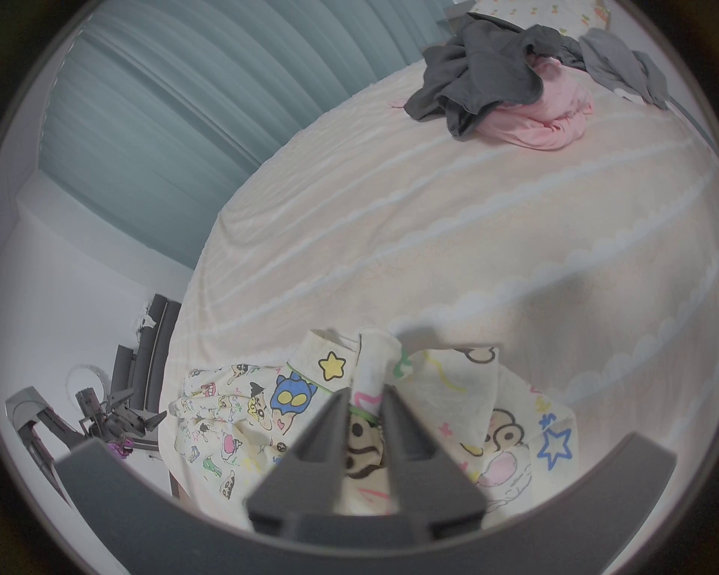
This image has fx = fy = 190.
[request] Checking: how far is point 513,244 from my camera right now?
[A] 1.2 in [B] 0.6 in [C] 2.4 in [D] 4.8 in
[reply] [D]
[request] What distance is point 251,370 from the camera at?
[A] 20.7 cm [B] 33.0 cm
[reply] [A]
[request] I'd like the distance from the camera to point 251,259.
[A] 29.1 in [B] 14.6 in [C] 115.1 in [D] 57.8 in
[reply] [B]
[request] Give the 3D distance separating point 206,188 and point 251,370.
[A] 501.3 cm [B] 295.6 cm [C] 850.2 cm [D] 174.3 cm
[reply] [D]
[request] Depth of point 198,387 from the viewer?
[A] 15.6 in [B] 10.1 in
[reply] [B]
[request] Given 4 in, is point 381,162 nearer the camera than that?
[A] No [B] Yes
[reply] [A]
